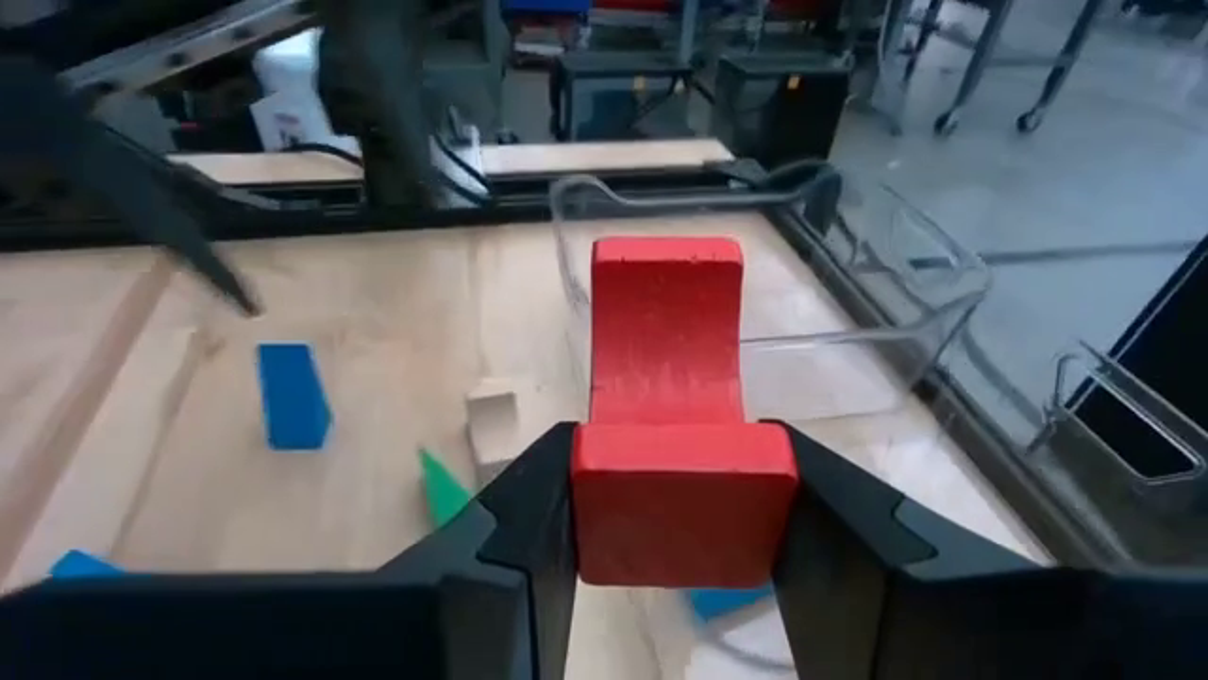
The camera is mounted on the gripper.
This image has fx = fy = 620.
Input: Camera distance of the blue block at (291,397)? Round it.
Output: 14in.
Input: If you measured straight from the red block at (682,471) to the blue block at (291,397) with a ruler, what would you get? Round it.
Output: 13in.
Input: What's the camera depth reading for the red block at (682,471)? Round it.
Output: 3in.
